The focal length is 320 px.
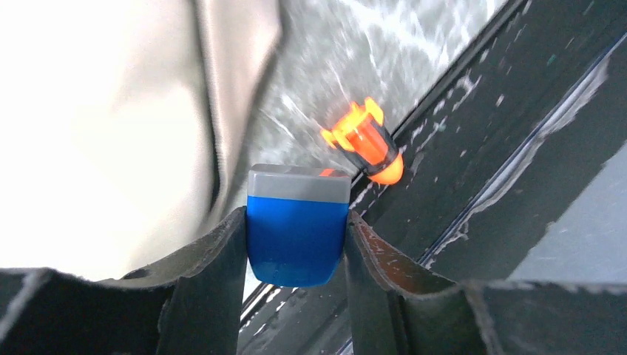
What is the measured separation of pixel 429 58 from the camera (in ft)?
0.65

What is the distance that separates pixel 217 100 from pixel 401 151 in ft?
0.38

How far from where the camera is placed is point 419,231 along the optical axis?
0.21 meters

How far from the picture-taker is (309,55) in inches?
7.50

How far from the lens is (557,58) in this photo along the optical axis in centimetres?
20.5

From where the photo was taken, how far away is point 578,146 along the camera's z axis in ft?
0.69

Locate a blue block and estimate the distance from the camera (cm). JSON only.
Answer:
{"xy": [295, 244], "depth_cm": 13.8}

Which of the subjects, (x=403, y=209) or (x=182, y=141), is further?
(x=403, y=209)

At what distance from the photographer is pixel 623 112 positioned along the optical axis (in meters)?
0.21

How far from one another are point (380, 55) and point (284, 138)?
7.8cm

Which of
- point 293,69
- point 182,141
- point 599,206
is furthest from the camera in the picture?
point 599,206

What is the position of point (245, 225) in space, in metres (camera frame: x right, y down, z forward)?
(-0.028, 0.019, 0.130)

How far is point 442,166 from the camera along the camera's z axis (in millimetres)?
205

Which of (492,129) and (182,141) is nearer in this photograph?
(182,141)

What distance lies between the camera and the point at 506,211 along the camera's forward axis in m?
0.21

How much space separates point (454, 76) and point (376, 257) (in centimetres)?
15.7

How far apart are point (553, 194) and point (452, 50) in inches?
4.62

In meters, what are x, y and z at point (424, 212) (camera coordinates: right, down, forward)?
(0.073, 0.022, 0.207)
